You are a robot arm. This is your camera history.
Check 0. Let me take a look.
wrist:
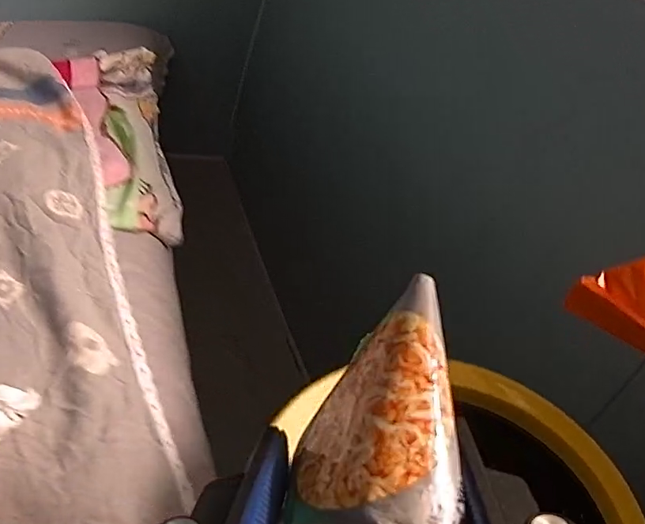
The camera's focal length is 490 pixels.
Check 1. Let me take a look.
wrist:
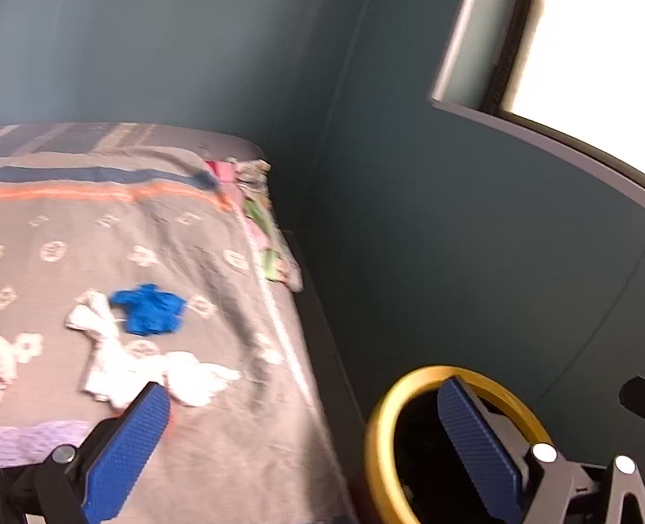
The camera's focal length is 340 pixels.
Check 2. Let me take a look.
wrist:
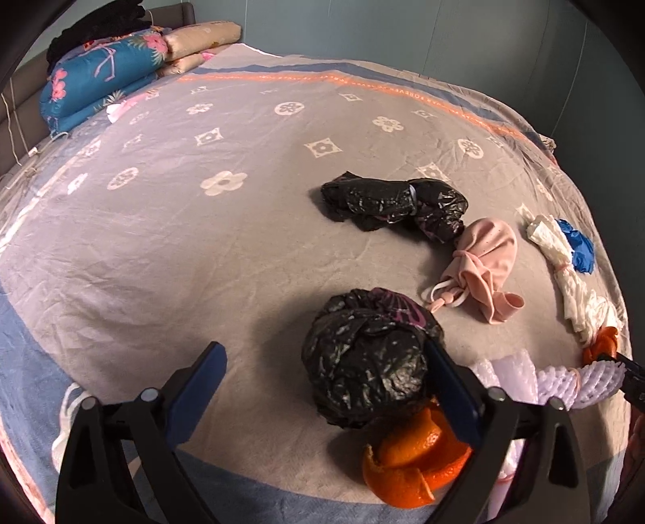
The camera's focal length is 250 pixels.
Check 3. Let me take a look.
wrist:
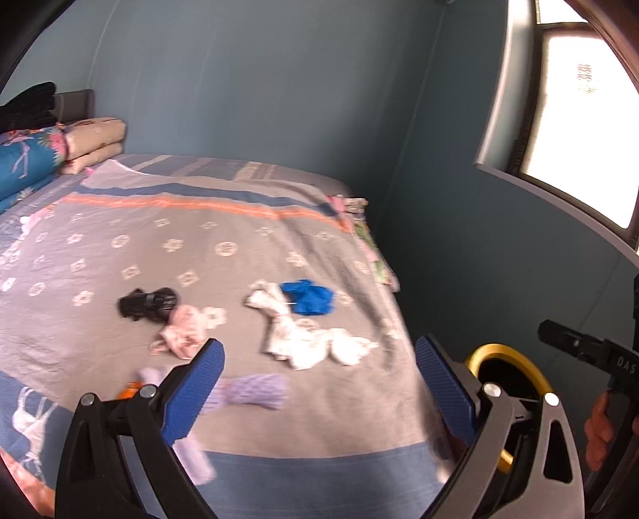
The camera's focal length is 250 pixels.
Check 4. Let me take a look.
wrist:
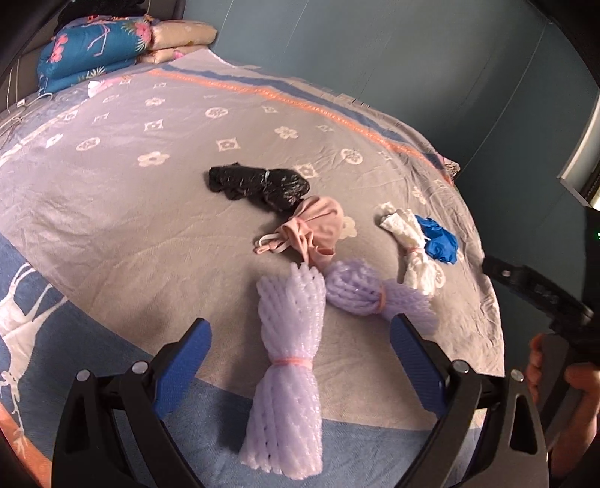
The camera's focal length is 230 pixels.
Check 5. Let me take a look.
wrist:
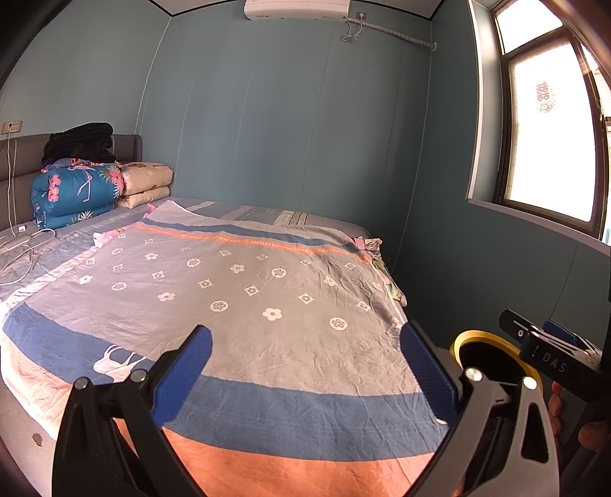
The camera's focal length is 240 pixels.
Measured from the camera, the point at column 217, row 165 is 1813mm away.
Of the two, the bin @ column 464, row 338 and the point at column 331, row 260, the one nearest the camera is the bin @ column 464, row 338.
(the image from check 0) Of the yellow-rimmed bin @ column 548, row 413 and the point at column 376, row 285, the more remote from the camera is the point at column 376, row 285.
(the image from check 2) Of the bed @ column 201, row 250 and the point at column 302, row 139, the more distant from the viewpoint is the point at column 302, row 139.
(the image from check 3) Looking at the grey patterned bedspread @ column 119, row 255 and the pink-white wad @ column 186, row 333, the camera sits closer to the pink-white wad.
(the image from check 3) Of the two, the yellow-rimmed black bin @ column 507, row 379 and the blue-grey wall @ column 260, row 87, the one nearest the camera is the yellow-rimmed black bin.
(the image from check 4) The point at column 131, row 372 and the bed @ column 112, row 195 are 241mm apart.
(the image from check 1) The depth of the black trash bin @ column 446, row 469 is 370mm.
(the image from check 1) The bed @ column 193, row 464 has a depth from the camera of 260mm.
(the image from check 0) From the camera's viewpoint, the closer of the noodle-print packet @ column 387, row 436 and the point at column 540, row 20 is the noodle-print packet @ column 387, row 436.
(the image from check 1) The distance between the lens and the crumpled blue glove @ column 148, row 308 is 380mm.
